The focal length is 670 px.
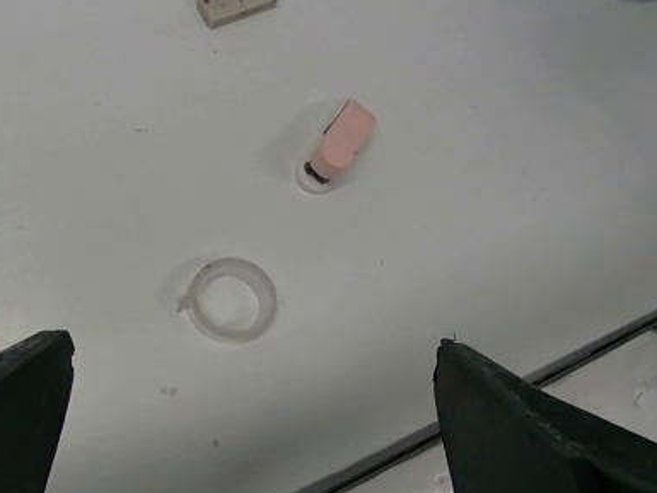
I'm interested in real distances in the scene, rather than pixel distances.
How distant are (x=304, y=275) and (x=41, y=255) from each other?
15.9cm

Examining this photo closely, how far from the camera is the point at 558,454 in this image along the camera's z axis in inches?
3.32

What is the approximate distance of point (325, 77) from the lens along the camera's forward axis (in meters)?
0.471

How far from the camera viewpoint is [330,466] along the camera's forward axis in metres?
0.403

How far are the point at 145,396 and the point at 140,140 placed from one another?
15.5cm

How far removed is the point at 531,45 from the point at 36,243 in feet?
1.339

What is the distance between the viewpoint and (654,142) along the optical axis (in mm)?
581

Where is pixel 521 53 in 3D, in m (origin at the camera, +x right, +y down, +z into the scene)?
(0.151, -0.152, 0.548)

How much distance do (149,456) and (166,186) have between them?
16.0 centimetres

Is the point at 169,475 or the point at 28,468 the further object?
the point at 169,475

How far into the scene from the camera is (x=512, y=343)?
0.477 m

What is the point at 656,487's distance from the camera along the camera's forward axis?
0.069 meters

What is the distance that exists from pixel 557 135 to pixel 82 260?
371 millimetres

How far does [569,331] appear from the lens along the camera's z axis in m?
0.498

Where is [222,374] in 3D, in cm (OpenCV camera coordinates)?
(-6.3, 7.6, 39.1)

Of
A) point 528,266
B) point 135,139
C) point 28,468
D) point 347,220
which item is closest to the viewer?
point 28,468

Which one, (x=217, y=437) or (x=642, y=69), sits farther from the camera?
(x=642, y=69)

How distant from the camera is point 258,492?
0.382m

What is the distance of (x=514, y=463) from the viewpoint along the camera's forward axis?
0.326 ft

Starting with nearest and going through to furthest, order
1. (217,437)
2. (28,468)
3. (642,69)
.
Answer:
(28,468)
(217,437)
(642,69)

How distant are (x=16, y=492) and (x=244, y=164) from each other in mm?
331

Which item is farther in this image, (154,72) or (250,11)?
(250,11)

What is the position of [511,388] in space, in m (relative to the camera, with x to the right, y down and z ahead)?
(0.029, 0.023, 0.110)
